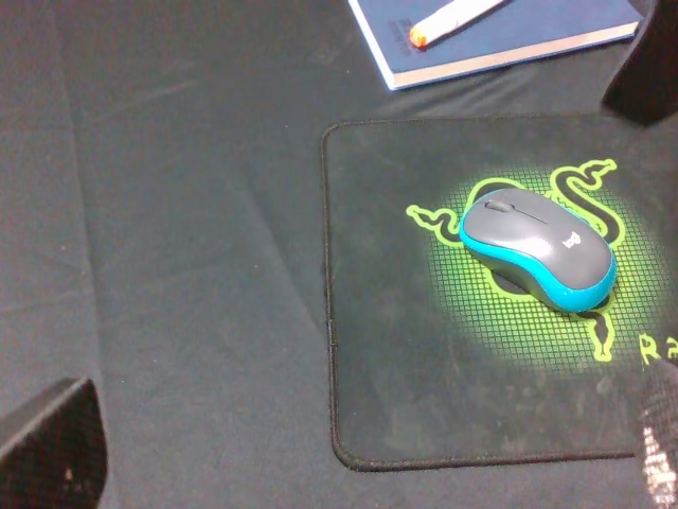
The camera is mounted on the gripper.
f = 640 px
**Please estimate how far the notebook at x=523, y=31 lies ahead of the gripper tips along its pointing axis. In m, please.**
0.424

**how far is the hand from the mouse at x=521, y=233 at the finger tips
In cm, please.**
26.8

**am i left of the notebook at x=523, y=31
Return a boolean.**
true

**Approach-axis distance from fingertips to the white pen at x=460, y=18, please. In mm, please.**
420

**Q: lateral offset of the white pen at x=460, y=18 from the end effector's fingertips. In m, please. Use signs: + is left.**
-0.086

